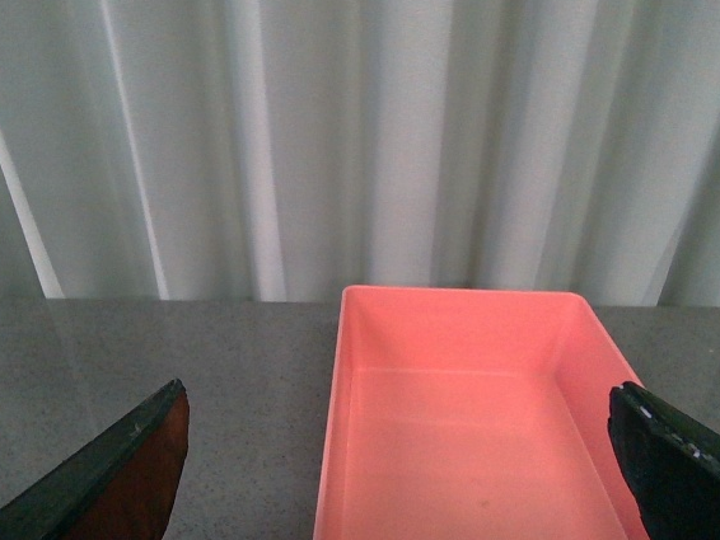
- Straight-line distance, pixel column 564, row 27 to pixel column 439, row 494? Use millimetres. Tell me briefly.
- Somewhere around 469 mm.
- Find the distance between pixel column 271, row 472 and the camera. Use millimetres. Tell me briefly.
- It's roughly 436 mm from the lens.
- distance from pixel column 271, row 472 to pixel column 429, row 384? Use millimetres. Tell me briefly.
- It comes to 190 mm.
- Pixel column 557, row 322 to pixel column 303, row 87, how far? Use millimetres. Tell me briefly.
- Straight line: 371 mm.
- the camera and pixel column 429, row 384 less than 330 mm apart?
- no
